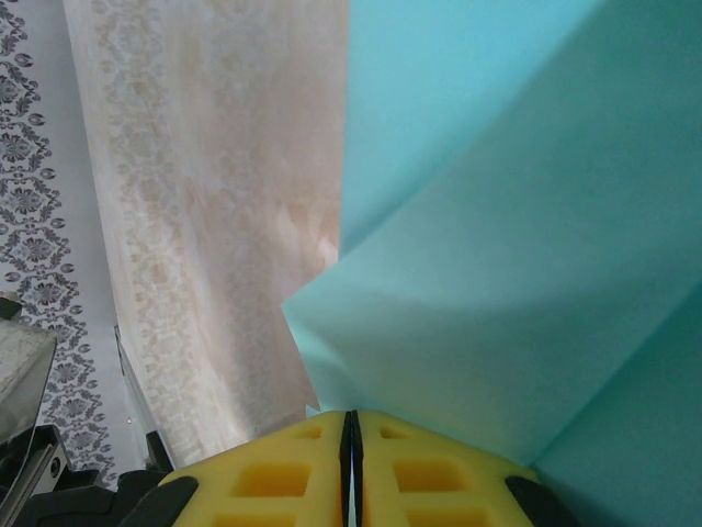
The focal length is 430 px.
The actual distance between the paper near (516, 275) and the spot at (280, 312) is close to 9 cm.
The distance between the lens and the paper near (516, 275) is 6 cm.
The range from the camera to the spot at (280, 312) is 13 cm.
The distance from the camera to the spot at (82, 251) is 54 cm.
In the real scene, the spot at (189, 115) and the spot at (374, 79) are separated by 12 cm, point to point.
From the viewpoint of this photo, the spot at (477, 396) is 7 cm away.
The straight-line distance between the spot at (339, 320) and the spot at (178, 109) is 13 cm.
Seen from the camera, the spot at (189, 115) lies at a depth of 17 cm.
